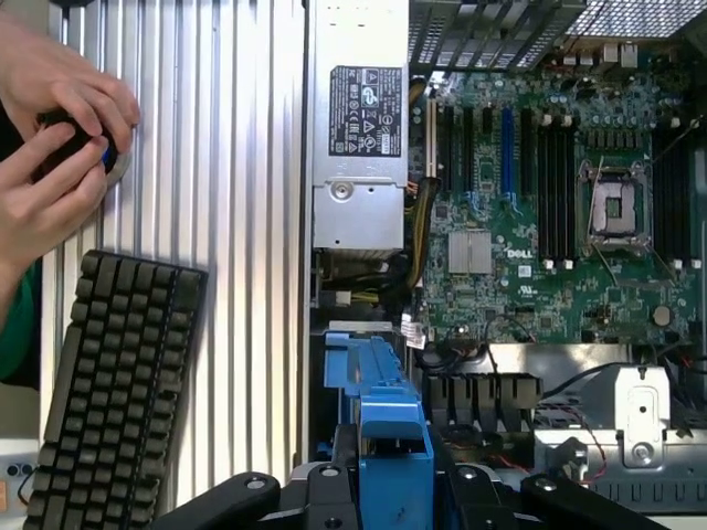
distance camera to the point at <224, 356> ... 45.9 centimetres
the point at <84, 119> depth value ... 40.1 centimetres
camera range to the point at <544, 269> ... 44.6 centimetres
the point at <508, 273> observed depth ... 44.5 centimetres
